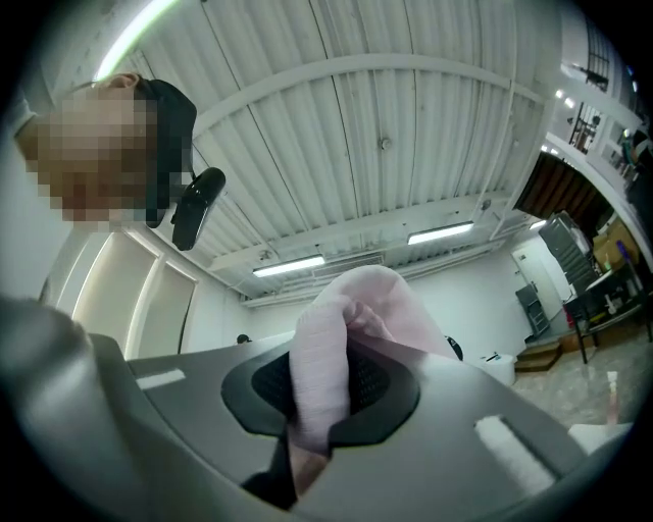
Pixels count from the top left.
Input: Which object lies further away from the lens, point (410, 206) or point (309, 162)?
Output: point (410, 206)
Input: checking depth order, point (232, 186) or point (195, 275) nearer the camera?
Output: point (232, 186)
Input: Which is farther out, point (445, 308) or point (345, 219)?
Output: point (445, 308)
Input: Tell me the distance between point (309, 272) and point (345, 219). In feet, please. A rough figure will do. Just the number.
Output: 5
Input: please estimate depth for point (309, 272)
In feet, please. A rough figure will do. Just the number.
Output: 10
